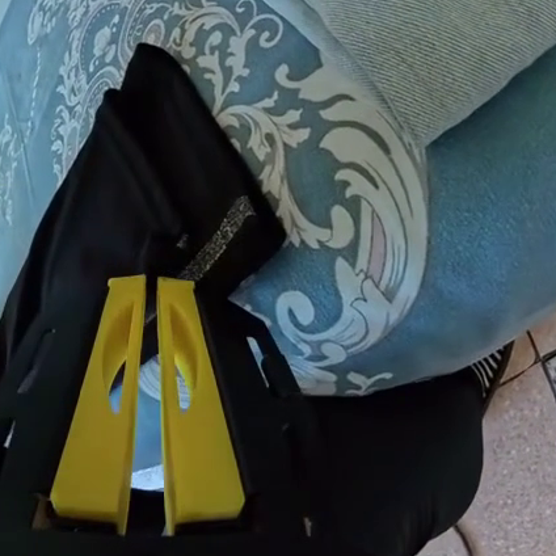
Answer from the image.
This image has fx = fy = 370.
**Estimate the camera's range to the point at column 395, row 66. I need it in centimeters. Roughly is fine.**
13 centimeters

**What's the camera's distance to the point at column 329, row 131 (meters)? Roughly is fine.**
0.18 meters

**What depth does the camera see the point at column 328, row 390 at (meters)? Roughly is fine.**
0.22 meters

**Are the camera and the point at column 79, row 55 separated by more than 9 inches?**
yes

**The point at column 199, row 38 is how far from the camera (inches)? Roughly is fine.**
10 inches

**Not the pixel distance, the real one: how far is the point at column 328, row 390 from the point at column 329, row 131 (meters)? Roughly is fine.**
0.14 meters

